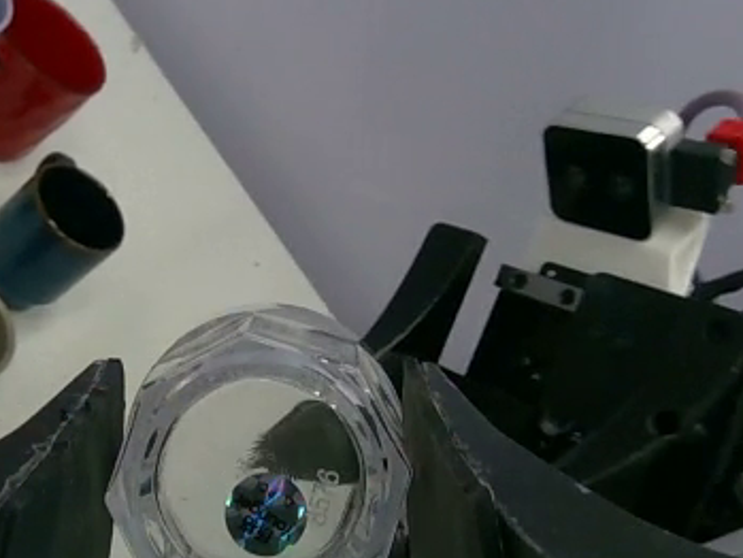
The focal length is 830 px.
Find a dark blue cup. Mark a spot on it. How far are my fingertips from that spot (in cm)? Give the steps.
Where the fingertips would meet: pixel (261, 414), depth ≈ 14.8 cm
Dark blue cup: pixel (45, 248), depth ≈ 47.1 cm
Forward = object depth - fingertip depth = 47.1 - 14.8 = 32.3 cm
Right of the fingertips ≈ -14.0 cm
Down from the fingertips ≈ -4.1 cm
Total distance = √(forward² + right² + down²) = √(32.3² + (-14.0)² + (-4.1)²) = 35.4 cm
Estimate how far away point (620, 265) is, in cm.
29.2
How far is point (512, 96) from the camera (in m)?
0.768
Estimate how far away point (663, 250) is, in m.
0.283
